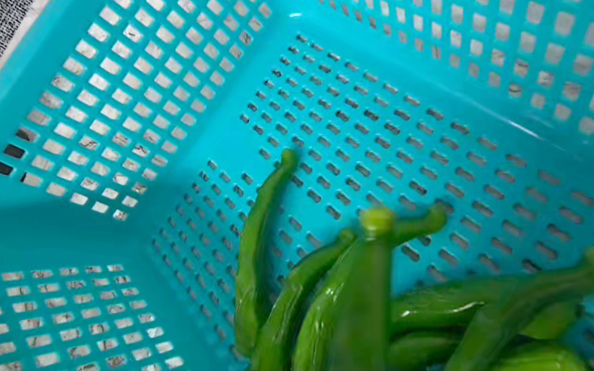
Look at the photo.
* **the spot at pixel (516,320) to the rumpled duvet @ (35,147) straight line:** not in the image
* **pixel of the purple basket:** not in frame
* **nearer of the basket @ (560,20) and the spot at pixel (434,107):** the basket @ (560,20)
